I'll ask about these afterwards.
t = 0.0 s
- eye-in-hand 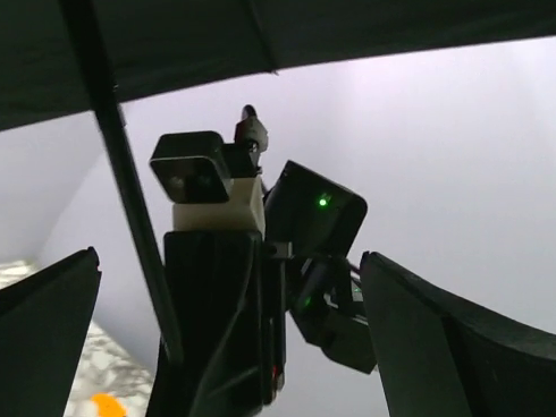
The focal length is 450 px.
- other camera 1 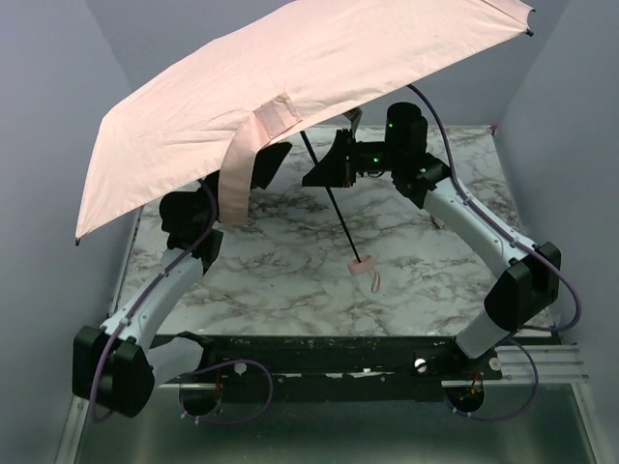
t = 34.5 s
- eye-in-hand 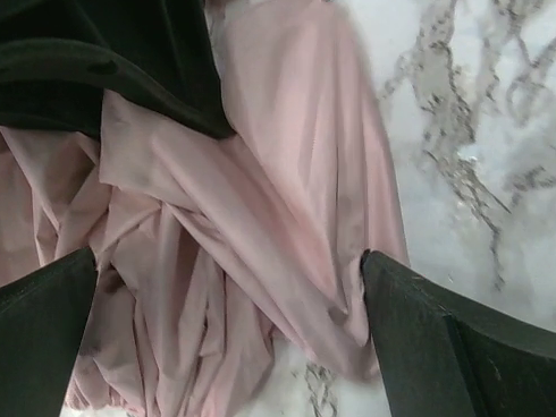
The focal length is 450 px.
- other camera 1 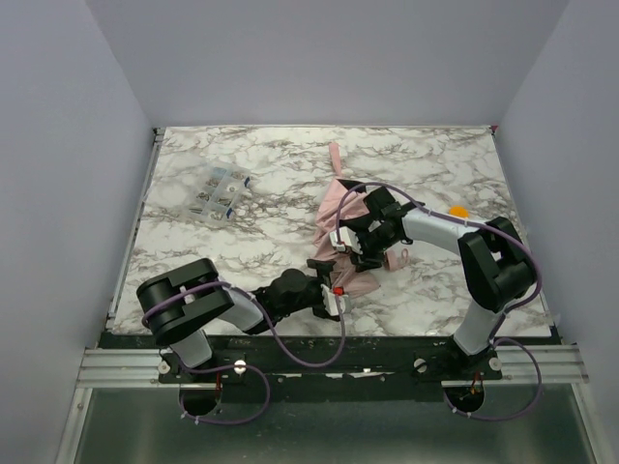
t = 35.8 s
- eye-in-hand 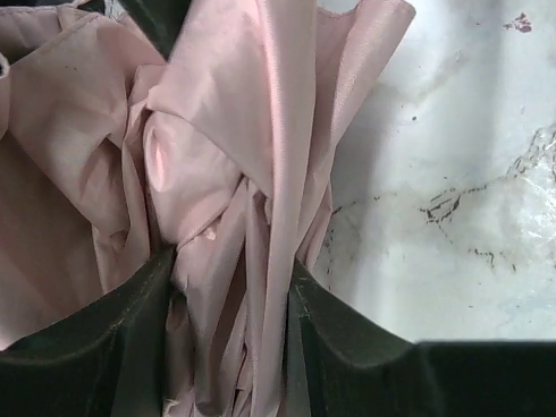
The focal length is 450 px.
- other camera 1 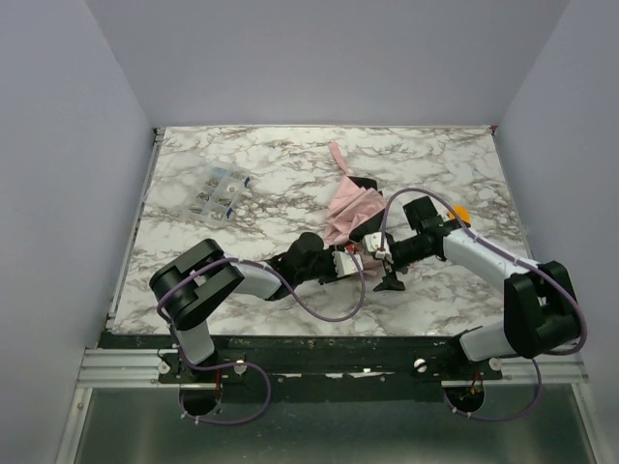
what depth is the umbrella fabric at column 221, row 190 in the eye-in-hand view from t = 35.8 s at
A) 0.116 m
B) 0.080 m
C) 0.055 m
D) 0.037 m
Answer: A
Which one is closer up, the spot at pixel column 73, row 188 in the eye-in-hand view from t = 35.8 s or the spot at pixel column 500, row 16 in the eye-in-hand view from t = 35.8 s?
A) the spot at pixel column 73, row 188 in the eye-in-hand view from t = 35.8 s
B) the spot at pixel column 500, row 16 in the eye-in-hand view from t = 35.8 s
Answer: A
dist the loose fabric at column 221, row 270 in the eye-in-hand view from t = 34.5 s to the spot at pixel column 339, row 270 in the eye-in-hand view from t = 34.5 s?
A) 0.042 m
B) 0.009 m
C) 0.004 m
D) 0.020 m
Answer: A
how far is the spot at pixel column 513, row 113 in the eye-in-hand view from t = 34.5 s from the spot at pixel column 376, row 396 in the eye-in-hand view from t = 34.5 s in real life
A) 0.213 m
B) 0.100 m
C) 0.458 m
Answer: B
